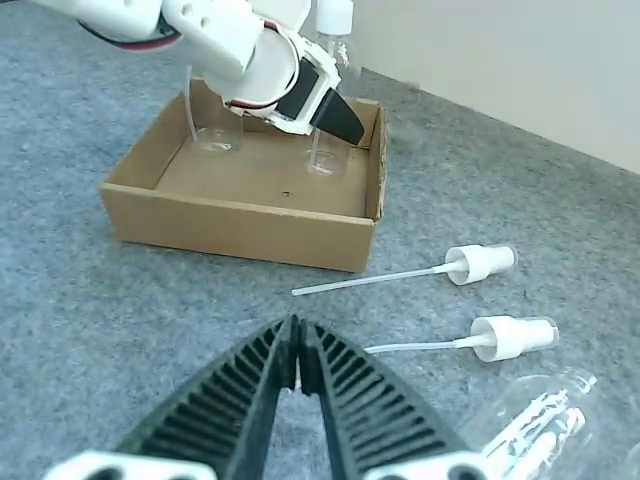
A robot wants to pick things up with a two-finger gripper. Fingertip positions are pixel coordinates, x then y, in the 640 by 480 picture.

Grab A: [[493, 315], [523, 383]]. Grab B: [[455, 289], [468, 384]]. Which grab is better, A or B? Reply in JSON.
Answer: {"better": "A", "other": "slips"}

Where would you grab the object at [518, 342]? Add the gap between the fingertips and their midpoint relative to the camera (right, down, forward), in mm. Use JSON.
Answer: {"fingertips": [[486, 309], [523, 391]], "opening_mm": 50, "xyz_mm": [91, 56, 238]}

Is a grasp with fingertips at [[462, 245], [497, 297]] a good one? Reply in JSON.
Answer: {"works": true}

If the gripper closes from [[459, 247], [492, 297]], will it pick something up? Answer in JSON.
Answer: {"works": true}

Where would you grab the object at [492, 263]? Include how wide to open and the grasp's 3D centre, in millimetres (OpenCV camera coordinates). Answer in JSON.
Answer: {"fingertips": [[459, 234], [501, 312]], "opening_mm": 65, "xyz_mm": [91, 18, 278]}

